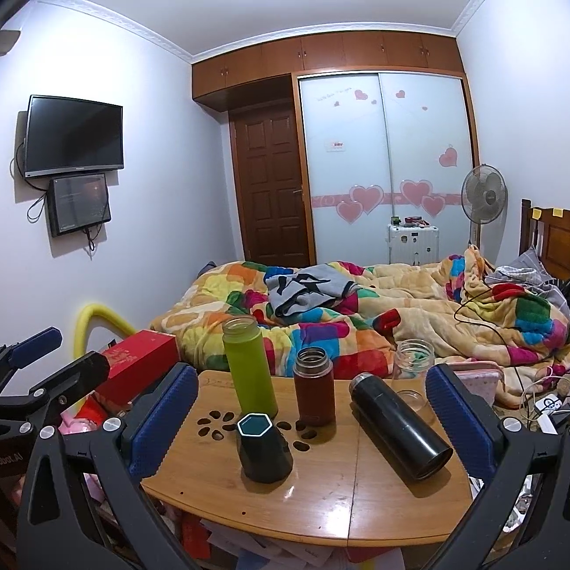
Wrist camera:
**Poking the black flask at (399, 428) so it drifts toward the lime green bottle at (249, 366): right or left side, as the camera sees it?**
Right.

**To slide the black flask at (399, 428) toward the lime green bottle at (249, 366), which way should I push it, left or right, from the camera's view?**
Left.

